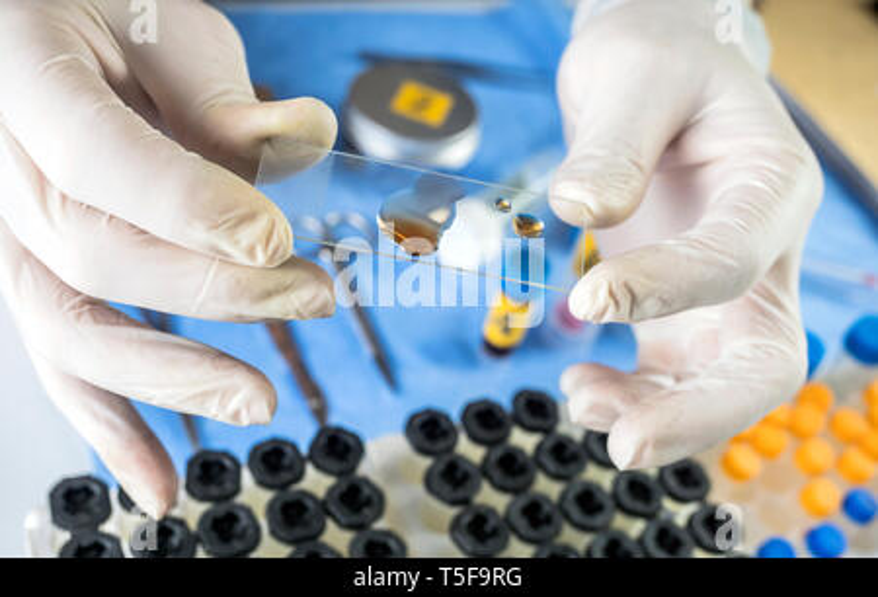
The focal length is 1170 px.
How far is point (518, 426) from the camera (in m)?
0.323
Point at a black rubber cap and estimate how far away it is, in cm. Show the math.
Pixel: (162, 541)
Opposite edges: (129, 541), (196, 539)
Apparent size = sqrt((196 - 129)^2 + (541 - 539)^2) = 67 px
Real size ≈ 1.6 cm
Depth = focal length * real size / apparent size = 1170 * 1.6 / 67 = 27.9 cm
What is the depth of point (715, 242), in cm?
26.9
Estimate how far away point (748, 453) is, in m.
0.333
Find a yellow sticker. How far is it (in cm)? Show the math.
Pixel: (422, 104)
Opposite edges: (395, 96), (449, 112)
Apparent size = sqrt((449 - 395)^2 + (112 - 96)^2) = 56 px
Real size ≈ 2.1 cm
Depth = focal length * real size / apparent size = 1170 * 2.1 / 56 = 43.9 cm
